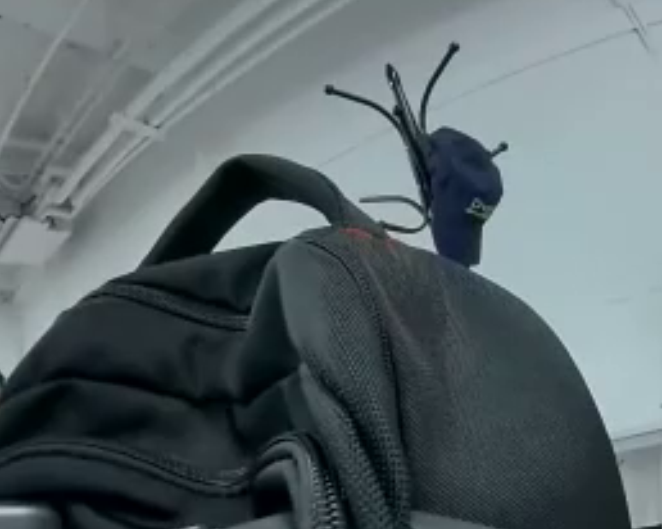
**Looking at this photo, is point x=586, y=363 farther from the camera than the rack at x=416, y=132?
A: Yes B: No**
A

**depth of point x=504, y=106
A: 3.10m B: 2.20m C: 4.36m D: 1.57m**
D

**So how far is the rack at x=416, y=132 from point x=586, y=363?
A: 0.52m B: 1.17m C: 0.78m D: 0.35m**
B

**Looking at this photo, would you say point x=50, y=309 is nearer to the camera than point x=650, y=211?
A: No B: Yes**
A

**Give me the range from the camera to point x=624, y=306.
A: 1.98m B: 1.24m**
B

**Which is the closer of the two, point x=34, y=281 or point x=19, y=193?
A: point x=19, y=193 B: point x=34, y=281**
A

**Tell me the distance between point x=19, y=193 and point x=50, y=309.
A: 1.60m B: 3.52m**
A

